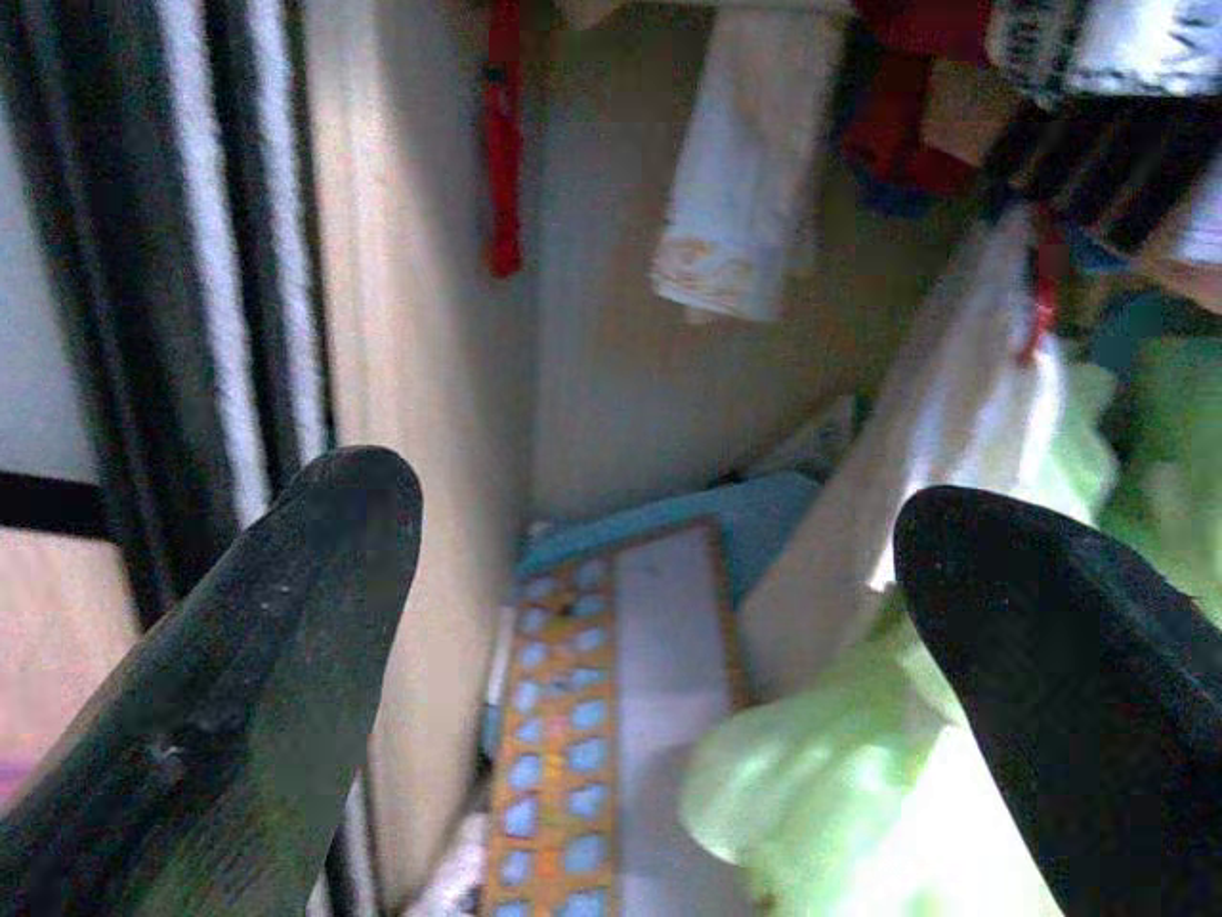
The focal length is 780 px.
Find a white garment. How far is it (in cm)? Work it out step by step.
Location: (745, 190)
Edge pixels: (687, 136), (819, 169)
Apparent span = sqrt((819 - 687)^2 + (169 - 136)^2) = 136 px
Physical span ≈ 7.7 cm
Depth = focal length * physical span / apparent span = 780 * 7.7 / 136 = 44.2 cm
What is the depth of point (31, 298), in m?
0.22
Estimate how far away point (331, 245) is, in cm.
33.3
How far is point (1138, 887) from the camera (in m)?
0.06
